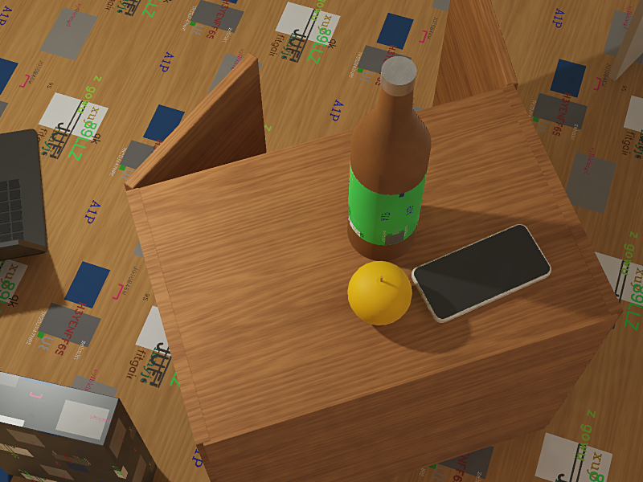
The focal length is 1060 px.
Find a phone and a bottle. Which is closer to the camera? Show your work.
Phone: pixel (481, 273), depth ≈ 114.1 cm
Bottle: pixel (388, 168), depth ≈ 98.4 cm
Depths: 98.4 < 114.1
Closer to the camera: bottle
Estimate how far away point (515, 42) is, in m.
1.80
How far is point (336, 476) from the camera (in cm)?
136.2
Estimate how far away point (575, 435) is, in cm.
150.0
